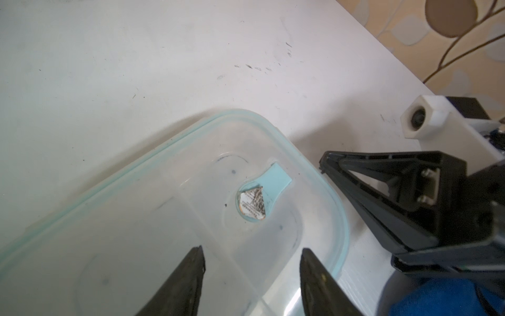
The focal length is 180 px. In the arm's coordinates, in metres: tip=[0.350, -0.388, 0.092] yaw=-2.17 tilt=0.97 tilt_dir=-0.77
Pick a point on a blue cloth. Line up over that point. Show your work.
Blue cloth: pixel (437, 298)
Spot straight below the gripper: (232, 256)
Error right in the image: about 0.187 m
Error up in the image: about -0.032 m
Image right, in the arm's axes = (cos(yaw), sin(yaw)) = (cos(-2.17), sin(-2.17)) = (-0.564, -0.826)
Image up, in the arm's axes = (-sin(yaw), cos(yaw)) = (0.826, -0.564)
Move = error right * image right + error up * image up = 0.187 * (-0.564, -0.826) + (-0.032) * (0.826, -0.564) = (-0.132, -0.136) m
Goal = tip + move = (0.350, -0.388) + (-0.132, -0.136) = (0.218, -0.524) m
Distance to move = sqrt((-0.132)^2 + (-0.136)^2) = 0.190 m
Already lined up (within 0.02 m)? 0.190 >= 0.02, so no
